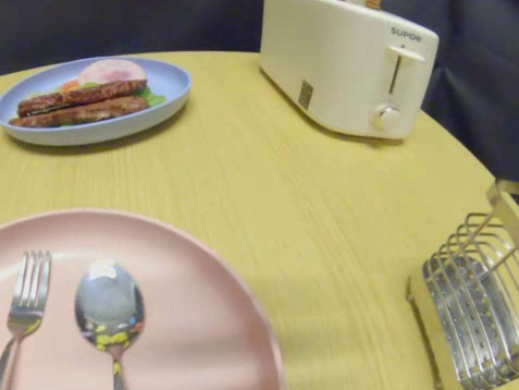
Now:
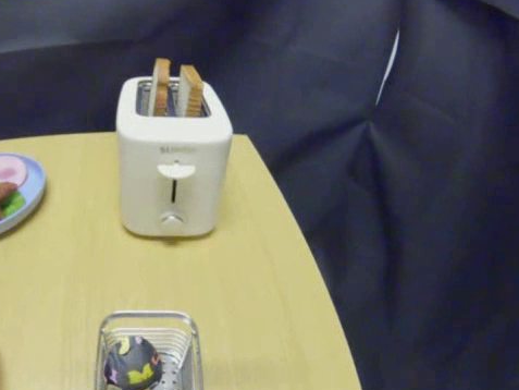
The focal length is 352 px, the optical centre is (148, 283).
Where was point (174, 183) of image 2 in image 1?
[396, 70]
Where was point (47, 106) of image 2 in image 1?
[127, 28]
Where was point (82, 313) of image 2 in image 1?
[328, 222]
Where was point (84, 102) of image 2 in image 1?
[173, 26]
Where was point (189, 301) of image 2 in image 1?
[431, 209]
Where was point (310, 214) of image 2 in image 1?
hidden
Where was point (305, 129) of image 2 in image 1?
hidden
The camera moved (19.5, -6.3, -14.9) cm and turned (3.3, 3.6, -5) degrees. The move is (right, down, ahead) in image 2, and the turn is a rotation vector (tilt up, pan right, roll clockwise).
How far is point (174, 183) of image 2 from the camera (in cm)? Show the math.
In image 1: (396, 70)
Lens distortion: too large to triangulate
Depth ≈ 36.5 cm
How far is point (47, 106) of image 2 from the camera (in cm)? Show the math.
In image 1: (127, 28)
Lens distortion: too large to triangulate
Depth ≈ 64.2 cm
